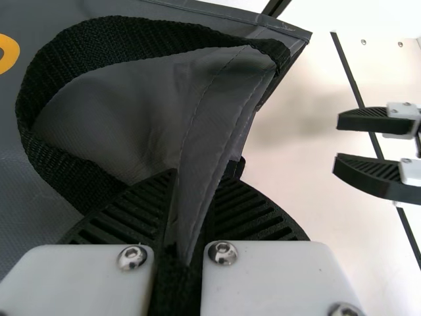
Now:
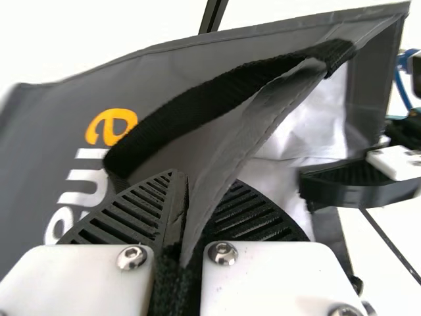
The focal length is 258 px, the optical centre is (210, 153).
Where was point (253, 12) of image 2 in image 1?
out of view
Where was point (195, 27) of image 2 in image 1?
out of view
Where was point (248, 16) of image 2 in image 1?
out of view
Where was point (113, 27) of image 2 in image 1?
out of view
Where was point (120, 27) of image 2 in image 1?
out of view
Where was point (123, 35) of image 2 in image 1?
out of view
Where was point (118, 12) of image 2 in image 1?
out of view
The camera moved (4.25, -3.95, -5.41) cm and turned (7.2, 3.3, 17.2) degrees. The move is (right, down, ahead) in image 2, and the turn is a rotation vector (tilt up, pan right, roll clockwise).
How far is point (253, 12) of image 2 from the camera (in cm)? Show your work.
In image 1: out of view, so can't triangulate
Estimated depth ≈ 45.4 cm
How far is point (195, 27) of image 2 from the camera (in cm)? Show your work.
In image 1: out of view, so can't triangulate
Estimated depth ≈ 41.2 cm
